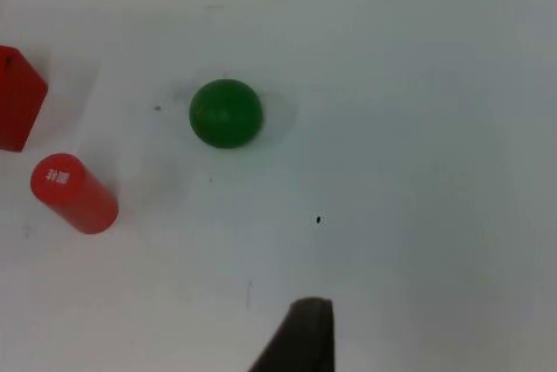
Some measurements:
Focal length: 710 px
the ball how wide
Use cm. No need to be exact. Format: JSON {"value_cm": 5}
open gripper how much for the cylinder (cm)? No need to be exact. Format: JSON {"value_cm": 3}
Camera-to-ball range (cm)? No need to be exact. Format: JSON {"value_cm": 43}
